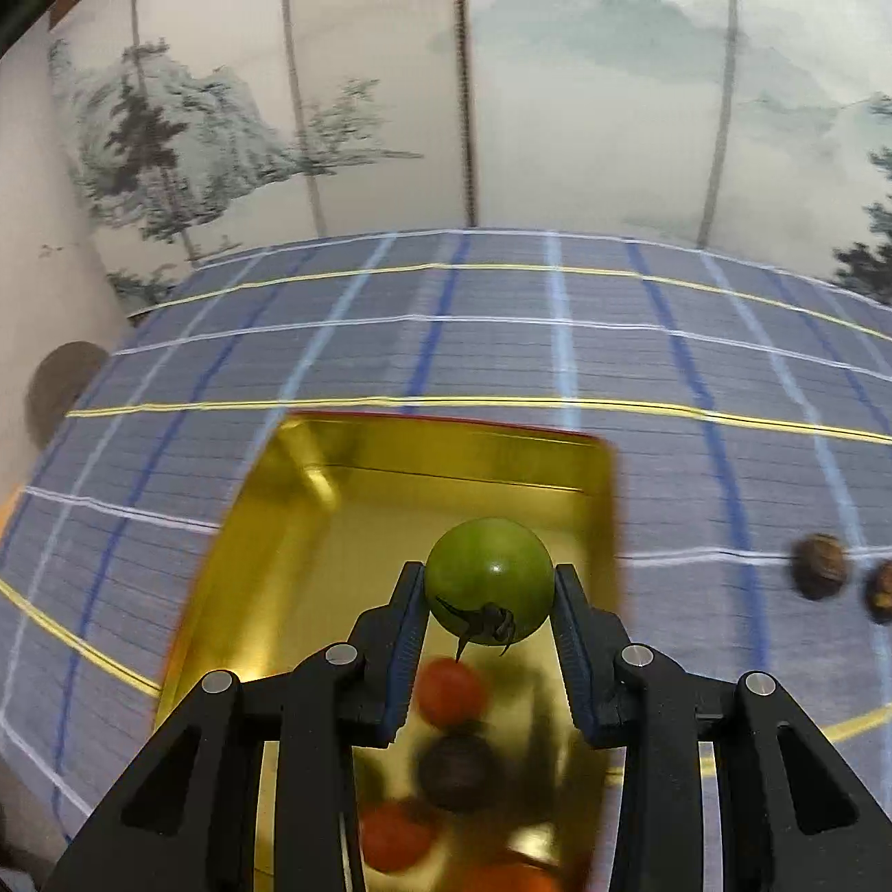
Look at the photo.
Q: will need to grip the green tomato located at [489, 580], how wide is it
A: around 3.4 centimeters
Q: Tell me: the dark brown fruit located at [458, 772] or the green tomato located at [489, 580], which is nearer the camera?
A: the green tomato
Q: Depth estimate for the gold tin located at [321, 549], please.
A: around 21.2 centimeters
